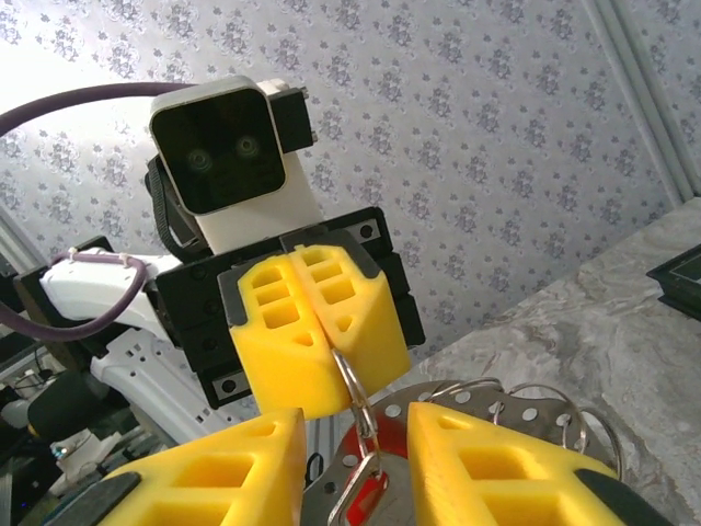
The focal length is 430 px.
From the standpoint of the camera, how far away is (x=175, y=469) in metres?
0.07

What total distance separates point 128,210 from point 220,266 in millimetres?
649

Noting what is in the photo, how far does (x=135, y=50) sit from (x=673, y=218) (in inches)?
35.61

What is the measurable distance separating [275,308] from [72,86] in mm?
756

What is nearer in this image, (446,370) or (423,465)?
(423,465)

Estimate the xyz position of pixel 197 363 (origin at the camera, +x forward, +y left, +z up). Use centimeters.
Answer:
(17.7, 6.4, -4.1)

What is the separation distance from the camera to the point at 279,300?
0.13m

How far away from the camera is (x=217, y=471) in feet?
0.24

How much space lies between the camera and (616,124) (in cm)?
73.2

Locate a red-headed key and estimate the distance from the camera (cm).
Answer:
(367, 499), 9.5 cm

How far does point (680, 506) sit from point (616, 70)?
66.3 cm

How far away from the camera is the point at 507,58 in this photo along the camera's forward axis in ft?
2.30

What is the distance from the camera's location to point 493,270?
30.61 inches

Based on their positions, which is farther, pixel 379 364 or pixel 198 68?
pixel 198 68

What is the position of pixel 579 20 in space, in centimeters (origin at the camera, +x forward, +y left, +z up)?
(69.3, -37.3, 39.8)

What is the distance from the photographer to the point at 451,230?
75.9cm

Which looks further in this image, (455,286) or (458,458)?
(455,286)

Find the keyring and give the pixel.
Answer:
(353, 387)

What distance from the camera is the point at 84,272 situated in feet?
1.28
